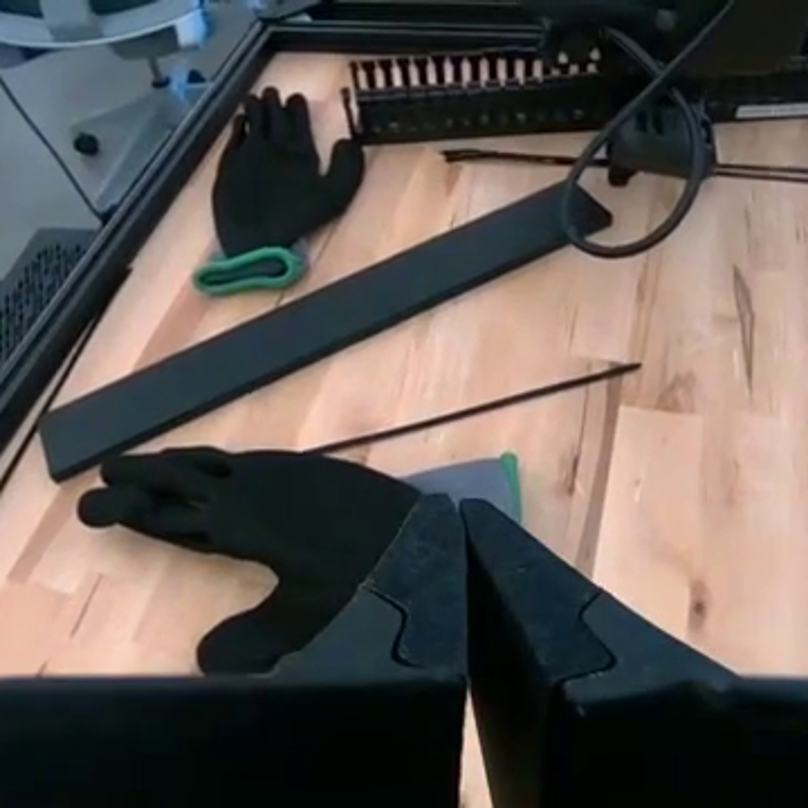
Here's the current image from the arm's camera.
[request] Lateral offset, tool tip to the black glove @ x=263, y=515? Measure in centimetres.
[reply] Left: 8.1cm
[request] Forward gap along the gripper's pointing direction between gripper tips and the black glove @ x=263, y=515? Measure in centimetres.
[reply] 23.9cm
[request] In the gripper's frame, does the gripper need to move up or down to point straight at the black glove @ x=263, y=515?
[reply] Down
